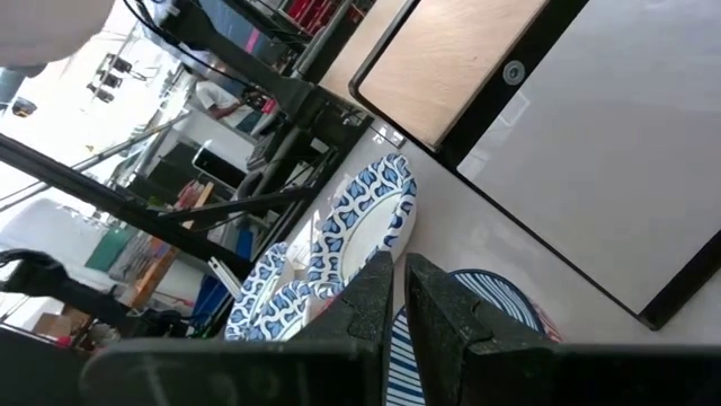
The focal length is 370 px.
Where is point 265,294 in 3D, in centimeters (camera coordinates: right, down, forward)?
(-16.3, 14.8, 59.9)

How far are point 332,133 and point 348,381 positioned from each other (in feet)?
2.317

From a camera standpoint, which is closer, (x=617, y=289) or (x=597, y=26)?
(x=617, y=289)

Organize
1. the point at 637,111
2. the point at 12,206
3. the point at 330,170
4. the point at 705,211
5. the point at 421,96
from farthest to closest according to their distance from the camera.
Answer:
the point at 12,206
the point at 330,170
the point at 637,111
the point at 705,211
the point at 421,96

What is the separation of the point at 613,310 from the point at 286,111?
24.79 inches

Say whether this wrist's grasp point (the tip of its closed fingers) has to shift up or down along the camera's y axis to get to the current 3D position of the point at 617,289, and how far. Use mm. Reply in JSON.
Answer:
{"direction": "down", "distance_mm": 27}

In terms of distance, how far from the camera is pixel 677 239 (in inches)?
7.30

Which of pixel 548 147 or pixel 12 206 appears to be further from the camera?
pixel 12 206

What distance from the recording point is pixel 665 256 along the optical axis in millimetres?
186

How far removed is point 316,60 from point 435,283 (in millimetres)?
1056

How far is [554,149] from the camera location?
28.4 centimetres

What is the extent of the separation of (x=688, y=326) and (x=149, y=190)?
383.3cm

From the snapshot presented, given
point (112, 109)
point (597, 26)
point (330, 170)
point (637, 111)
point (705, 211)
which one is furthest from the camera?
point (112, 109)

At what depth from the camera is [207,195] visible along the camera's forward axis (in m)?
2.582

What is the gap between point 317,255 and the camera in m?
0.455

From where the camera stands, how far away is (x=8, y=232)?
2.657m

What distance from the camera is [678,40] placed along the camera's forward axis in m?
0.247

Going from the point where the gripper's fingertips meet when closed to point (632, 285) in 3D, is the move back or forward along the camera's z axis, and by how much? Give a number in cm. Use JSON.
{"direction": "forward", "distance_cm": 8.1}

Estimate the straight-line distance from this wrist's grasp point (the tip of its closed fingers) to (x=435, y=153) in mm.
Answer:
38

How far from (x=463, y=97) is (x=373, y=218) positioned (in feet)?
1.122

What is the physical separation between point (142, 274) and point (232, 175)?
1.065m

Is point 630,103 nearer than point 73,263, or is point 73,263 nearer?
point 630,103

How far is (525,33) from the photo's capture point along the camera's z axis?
0.368 ft

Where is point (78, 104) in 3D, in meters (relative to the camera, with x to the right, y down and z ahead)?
(-2.567, -0.898, 3.243)

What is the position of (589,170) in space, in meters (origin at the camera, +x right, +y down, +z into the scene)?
(0.154, -0.023, 0.249)

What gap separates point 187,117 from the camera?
3.520 meters

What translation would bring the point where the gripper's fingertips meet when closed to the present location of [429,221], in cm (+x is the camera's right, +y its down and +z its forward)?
(5.5, -0.2, 25.8)
